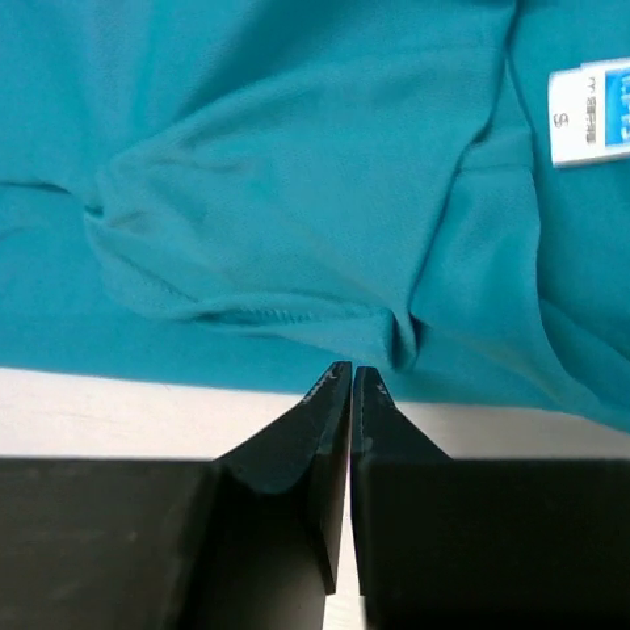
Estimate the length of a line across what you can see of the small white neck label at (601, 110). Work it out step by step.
Actual span: about 2.7 cm
Endpoints: (597, 61), (607, 161)
Span in pixels = sqrt((607 - 597)^2 + (161 - 61)^2) = 100 px
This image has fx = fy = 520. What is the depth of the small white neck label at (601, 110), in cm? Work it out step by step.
Depth = focal length * actual span / span in pixels = 520 * 2.7 / 100 = 14.0 cm
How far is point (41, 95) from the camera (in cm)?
22.8
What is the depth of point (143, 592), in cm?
3.0
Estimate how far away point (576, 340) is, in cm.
15.6
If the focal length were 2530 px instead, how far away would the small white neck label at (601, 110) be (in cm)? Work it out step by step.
Depth = focal length * actual span / span in pixels = 2530 * 2.7 / 100 = 68.3 cm
